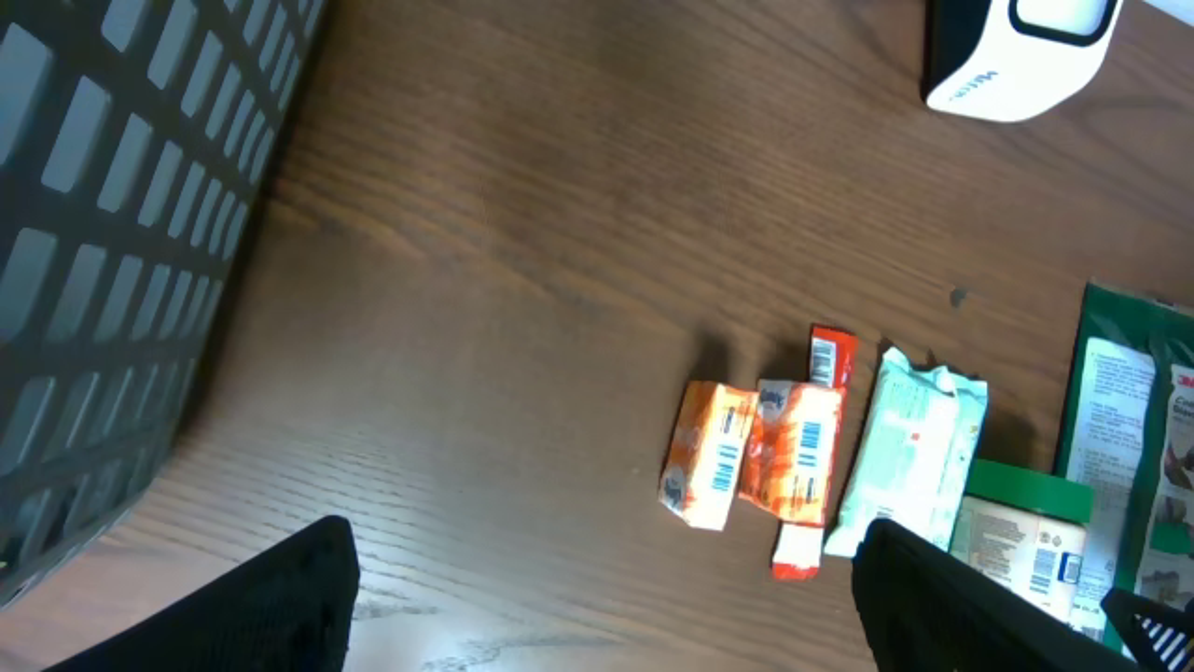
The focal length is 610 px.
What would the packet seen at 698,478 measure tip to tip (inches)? 2.9 inches.
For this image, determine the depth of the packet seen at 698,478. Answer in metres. 0.312 metres.
